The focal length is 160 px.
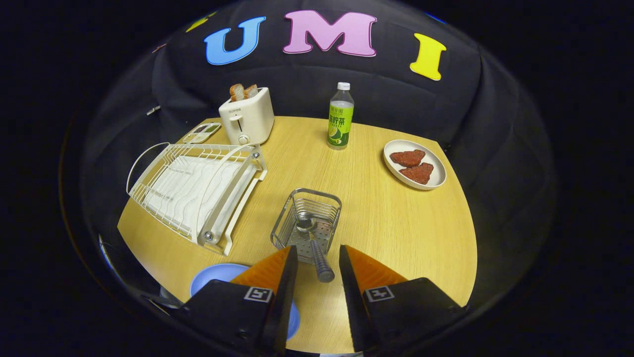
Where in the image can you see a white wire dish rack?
(198, 186)

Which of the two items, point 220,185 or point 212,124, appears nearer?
point 220,185

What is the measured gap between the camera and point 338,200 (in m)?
0.21

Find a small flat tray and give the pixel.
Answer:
(202, 132)

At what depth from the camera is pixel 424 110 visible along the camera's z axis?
54.2 centimetres

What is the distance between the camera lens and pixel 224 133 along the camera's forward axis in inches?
20.00

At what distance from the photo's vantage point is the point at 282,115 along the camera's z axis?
25.60 inches

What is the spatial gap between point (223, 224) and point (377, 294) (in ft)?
0.93

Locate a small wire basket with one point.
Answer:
(324, 230)

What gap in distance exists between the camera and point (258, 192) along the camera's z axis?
0.34m

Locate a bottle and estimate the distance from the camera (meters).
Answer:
(341,119), 0.366 meters

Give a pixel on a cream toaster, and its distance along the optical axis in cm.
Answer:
(247, 119), 36.3 cm

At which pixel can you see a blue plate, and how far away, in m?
(220,274), 0.191 m

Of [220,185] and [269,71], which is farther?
[269,71]

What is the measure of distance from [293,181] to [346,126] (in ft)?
0.68

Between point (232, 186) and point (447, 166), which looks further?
point (447, 166)

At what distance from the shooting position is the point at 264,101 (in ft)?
1.34

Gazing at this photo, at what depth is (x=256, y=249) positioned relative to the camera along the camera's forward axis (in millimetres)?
246

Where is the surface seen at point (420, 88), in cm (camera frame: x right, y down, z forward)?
(40.9, -46.0, 45.7)

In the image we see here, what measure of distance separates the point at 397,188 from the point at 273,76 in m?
0.65

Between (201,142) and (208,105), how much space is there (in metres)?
0.36

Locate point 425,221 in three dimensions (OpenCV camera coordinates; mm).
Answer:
(217, 87, 281)

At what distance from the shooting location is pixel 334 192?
0.34 m
